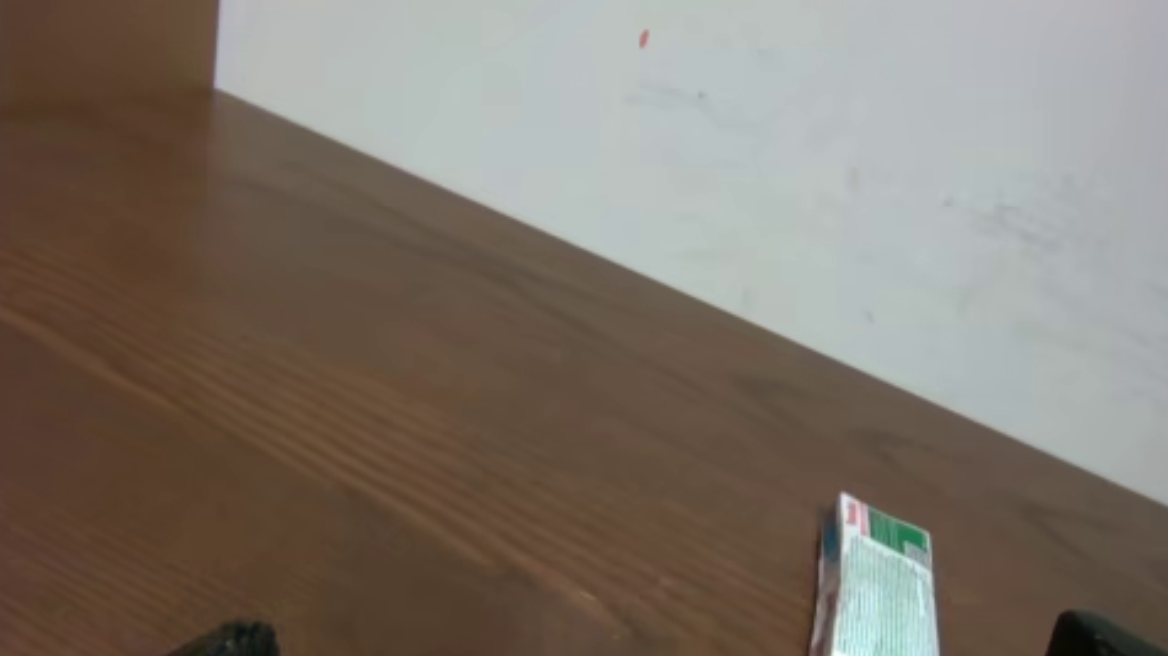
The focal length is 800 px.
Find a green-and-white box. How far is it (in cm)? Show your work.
Pixel: (876, 635)
Edges: (818, 610), (935, 624)
Size in the image = sqrt((935 - 818)^2 + (624 - 610)^2) = 118 px
Physical size ≈ 5.2 cm
Distance from the camera = focal length * physical size / size in the image = 800 * 5.2 / 118 = 35.3 cm
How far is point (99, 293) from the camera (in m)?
0.403
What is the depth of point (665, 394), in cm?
49.7
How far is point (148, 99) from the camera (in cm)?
62.6
